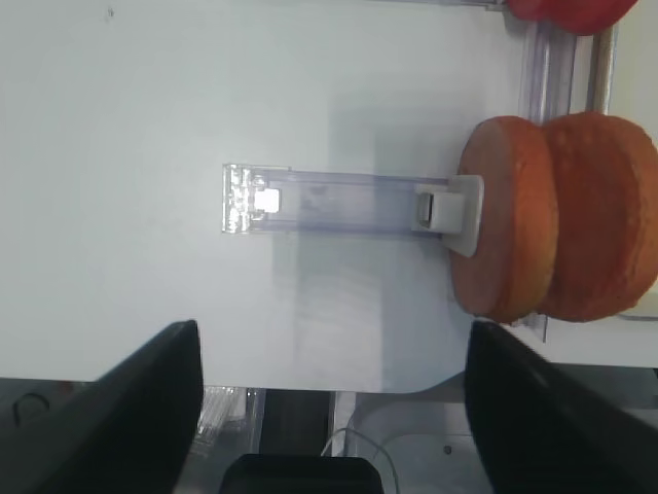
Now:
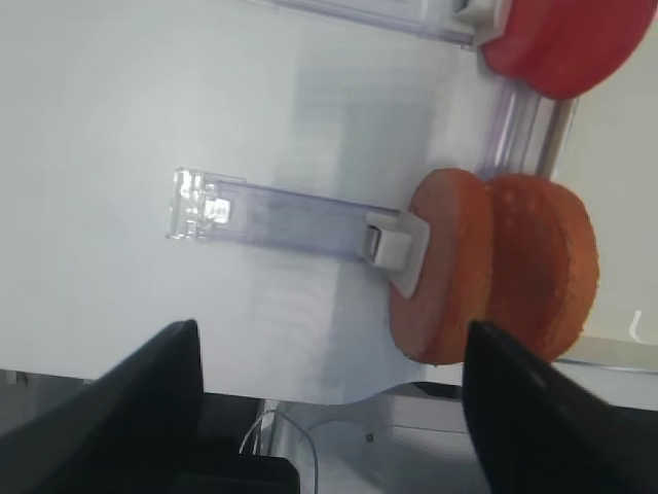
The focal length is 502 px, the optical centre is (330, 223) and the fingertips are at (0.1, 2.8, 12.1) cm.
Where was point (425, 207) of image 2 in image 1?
[474, 163]
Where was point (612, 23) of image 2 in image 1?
out of view
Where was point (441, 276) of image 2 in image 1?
[503, 219]
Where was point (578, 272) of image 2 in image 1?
[649, 194]
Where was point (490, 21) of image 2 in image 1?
out of view
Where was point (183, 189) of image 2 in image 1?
[233, 184]
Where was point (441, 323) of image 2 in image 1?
[509, 267]
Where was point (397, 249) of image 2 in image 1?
[452, 210]
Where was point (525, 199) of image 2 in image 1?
[580, 135]
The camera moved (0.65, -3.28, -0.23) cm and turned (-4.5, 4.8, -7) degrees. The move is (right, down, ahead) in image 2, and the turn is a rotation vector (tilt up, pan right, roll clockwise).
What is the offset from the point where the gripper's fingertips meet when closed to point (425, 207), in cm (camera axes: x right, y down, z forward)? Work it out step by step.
Match in image 1: (474, 163)
Lens distortion: small
Without the rotation = (474, 163) rotated by (4.5, -4.8, 7) degrees = (439, 140)
Disparity in y = 140 − 207 = -67 px
Pixels from centre = 140 − 223 = -83 px
Depth = (focal length × move down − pixels from centre × move ahead) / disparity = (502 × (-3.28) − (-83) × (-0.23)) / (-67) = (-1646.56 − 19.09) / (-67) = -1665.65 / (-67) = 24.9 cm
Right of the camera = (x − centre x) × depth / focal length = (425 − 330) × 24.9 / 502 = 4.7 cm
Down from the camera = (y − centre y) × depth / focal length = (207 − 223) × 24.9 / 502 = -0.8 cm
From the fingertips = (right, down, depth) − fingertips = (4.7, -0.8, 24.9) − (0.1, 2.8, 12.1) = (4.6, -3.6, 12.8) cm
Between the fingers? no
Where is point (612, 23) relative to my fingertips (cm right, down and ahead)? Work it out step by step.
Match in image 1: out of view, so can't triangulate
Depth ≈ 20.1 cm
Right of the camera = (x − centre x) × depth / focal length = (612 − 330) × 20.1 / 502 = 11.3 cm
Down from the camera = (y − centre y) × depth / focal length = (23 − 223) × 20.1 / 502 = -8.0 cm
From the fingertips = (right, down, depth) − fingertips = (11.3, -8.0, 20.1) − (0.1, 2.8, 12.1) = (11.2, -10.8, 8.0) cm
Between the fingers? no
